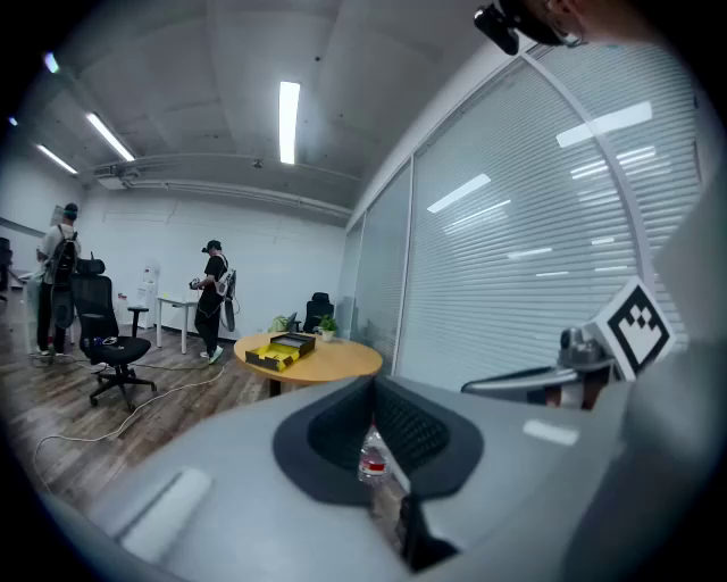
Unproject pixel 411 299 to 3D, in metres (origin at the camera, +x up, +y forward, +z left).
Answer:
(-0.066, 1.052, -0.282)

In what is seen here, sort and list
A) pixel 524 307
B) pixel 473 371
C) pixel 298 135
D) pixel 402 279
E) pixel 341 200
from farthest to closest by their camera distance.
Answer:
pixel 341 200
pixel 298 135
pixel 402 279
pixel 473 371
pixel 524 307

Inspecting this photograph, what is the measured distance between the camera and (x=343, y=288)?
2811mm

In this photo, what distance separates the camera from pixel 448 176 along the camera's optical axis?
2.761 ft

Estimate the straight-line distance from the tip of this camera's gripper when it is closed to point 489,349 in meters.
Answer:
0.641

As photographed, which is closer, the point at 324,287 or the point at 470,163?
the point at 470,163

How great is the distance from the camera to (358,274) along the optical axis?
84.00 inches

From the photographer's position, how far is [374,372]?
0.887m

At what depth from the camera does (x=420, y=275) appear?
3.274 ft

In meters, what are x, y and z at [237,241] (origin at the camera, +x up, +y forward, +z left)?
(0.910, 2.756, 2.461)

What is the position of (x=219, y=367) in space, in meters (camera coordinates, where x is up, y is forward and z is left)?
(-1.017, 1.689, 1.897)

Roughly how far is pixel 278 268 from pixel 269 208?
1.268m

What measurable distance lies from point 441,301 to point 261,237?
3365 millimetres

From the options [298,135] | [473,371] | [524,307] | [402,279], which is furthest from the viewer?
[298,135]

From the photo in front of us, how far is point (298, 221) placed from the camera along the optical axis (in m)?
3.177

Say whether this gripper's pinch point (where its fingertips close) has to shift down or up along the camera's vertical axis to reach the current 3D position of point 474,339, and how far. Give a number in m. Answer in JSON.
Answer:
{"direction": "down", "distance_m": 0.149}

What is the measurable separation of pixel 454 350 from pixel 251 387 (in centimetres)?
202.1

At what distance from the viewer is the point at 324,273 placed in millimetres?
3299

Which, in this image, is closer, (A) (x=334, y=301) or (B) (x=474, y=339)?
(B) (x=474, y=339)

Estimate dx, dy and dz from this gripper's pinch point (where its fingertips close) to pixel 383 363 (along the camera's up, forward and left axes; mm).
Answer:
(-508, 1119, -117)

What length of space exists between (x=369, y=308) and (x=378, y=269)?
14.96 inches

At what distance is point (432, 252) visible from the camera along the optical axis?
92.4cm

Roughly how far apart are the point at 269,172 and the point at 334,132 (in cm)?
150.4

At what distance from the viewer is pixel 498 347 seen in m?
0.507

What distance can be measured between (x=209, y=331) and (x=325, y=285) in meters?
2.091

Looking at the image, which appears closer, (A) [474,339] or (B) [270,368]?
(A) [474,339]

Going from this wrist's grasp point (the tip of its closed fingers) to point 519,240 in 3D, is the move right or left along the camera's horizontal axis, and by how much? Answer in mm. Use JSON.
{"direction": "right", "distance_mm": 532}
